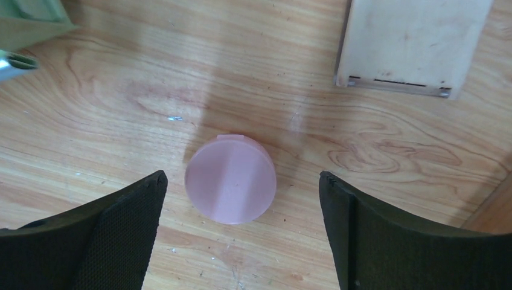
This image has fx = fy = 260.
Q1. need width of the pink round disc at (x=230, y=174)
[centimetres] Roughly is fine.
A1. roughly 5 cm

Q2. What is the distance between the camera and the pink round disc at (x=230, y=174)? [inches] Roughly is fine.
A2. Roughly 6 in from the viewpoint.

